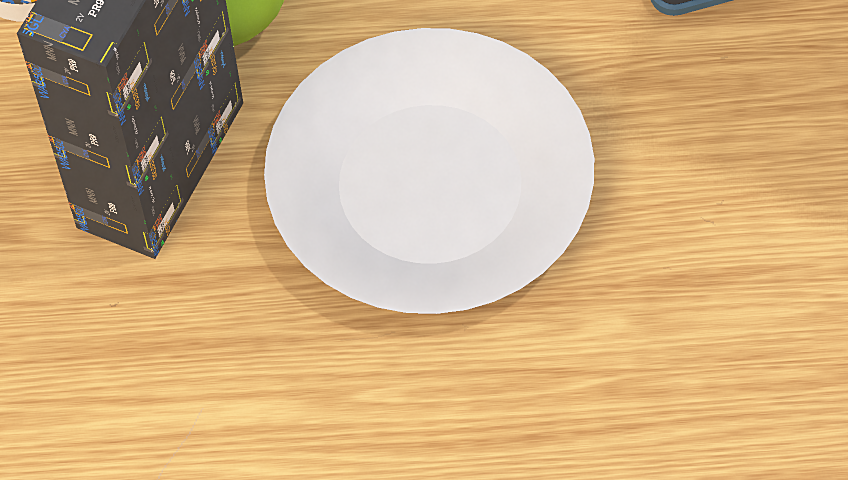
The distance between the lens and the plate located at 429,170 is 1164 mm.
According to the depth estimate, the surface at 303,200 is 1149 mm from the camera.
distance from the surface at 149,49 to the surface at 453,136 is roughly 180 mm
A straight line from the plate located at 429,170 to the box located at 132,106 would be 167 mm long.
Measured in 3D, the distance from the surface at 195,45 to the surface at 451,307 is 158 mm.
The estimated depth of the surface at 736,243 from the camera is 1146 mm.
